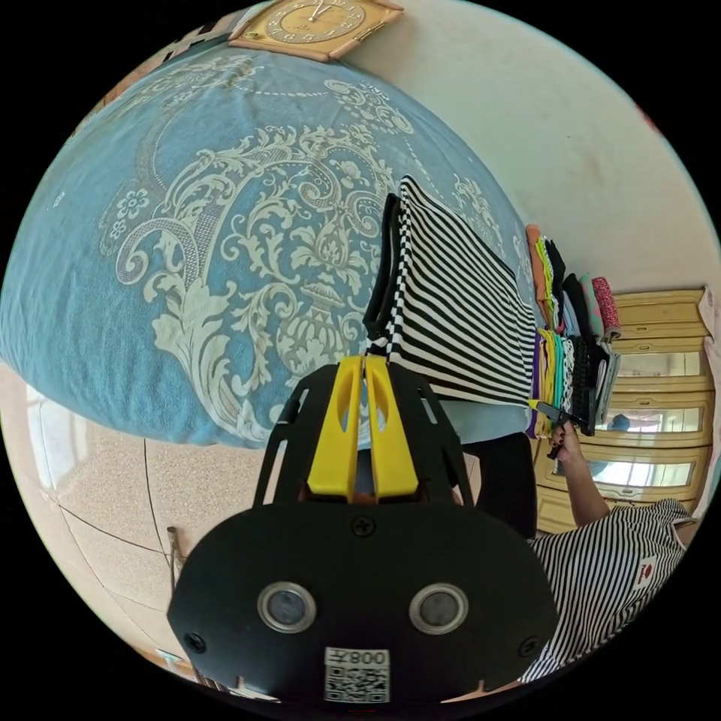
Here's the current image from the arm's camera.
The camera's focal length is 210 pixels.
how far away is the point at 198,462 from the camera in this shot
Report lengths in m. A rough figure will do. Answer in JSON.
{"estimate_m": 0.54}
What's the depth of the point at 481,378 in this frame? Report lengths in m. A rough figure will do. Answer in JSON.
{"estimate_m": 0.36}
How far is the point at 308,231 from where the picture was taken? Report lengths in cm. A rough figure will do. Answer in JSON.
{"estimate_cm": 19}
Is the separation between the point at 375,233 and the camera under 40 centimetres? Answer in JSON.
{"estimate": true}
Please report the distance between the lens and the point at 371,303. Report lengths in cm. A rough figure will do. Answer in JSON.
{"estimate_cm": 23}
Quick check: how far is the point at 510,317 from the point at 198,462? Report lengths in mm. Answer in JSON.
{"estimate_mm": 1034}
